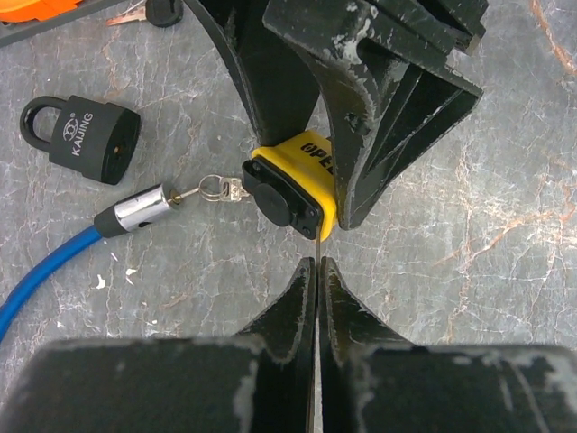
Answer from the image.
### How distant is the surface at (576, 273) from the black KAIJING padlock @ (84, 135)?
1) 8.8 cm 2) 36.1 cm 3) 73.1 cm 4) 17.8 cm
2)

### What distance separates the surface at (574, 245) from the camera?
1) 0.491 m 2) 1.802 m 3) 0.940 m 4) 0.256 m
4)

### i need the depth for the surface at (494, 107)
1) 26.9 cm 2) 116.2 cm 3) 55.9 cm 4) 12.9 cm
1)

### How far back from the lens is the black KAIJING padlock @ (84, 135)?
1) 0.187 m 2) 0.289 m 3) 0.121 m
2)

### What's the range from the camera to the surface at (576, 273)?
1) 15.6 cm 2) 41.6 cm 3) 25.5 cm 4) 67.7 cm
3)

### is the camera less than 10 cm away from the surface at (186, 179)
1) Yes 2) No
2)

